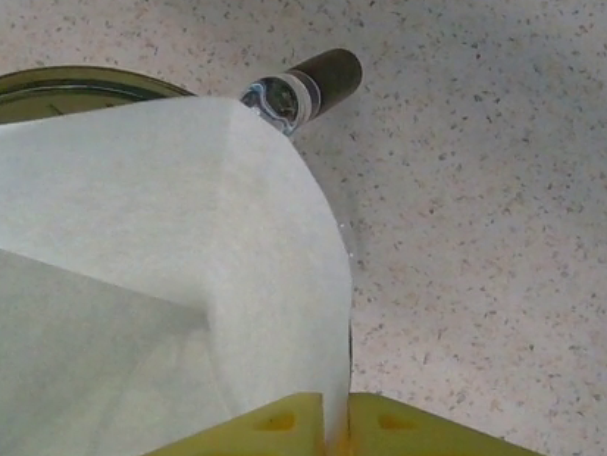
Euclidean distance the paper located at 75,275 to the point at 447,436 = 10.8 cm
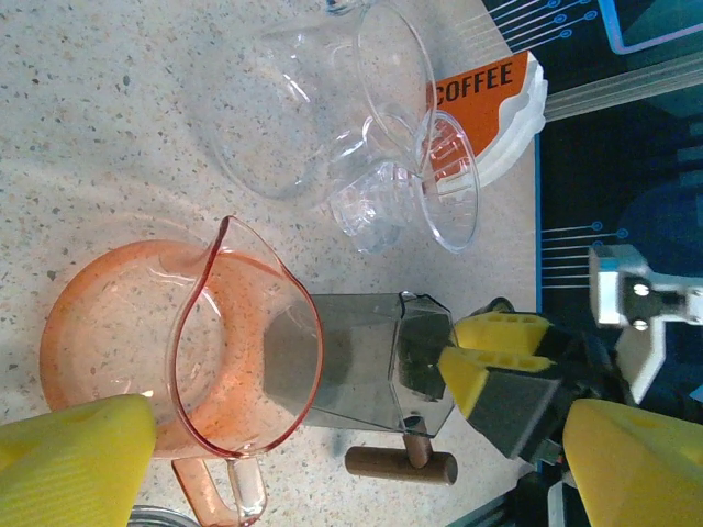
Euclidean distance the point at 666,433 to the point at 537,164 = 87.0 cm
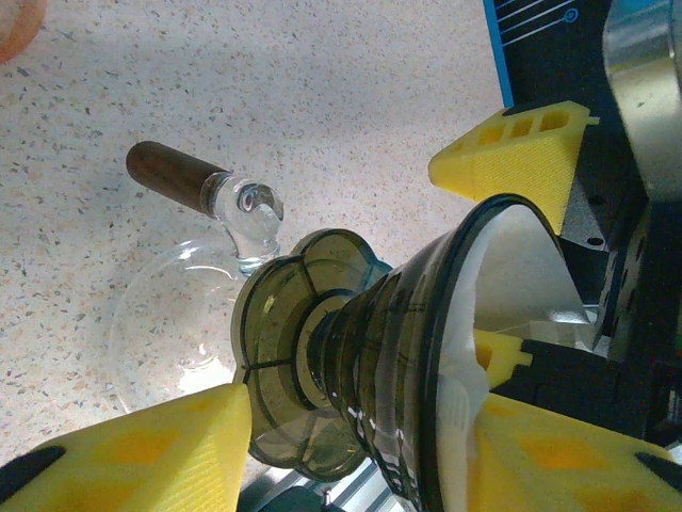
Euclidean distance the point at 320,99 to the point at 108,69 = 15.9 cm
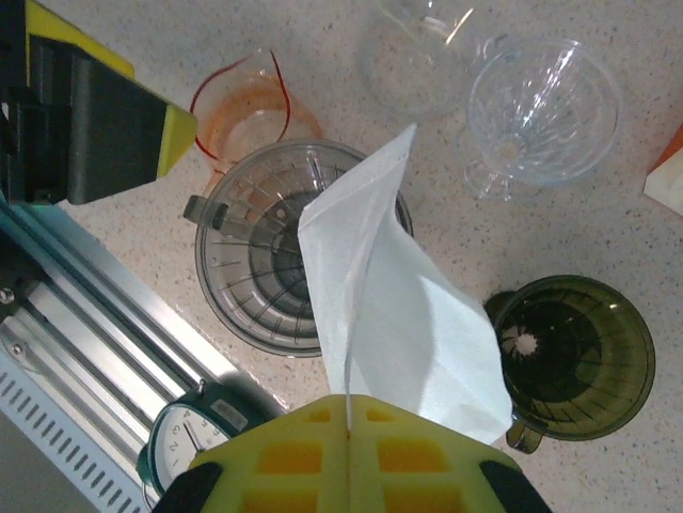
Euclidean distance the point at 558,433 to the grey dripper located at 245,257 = 22.5 cm
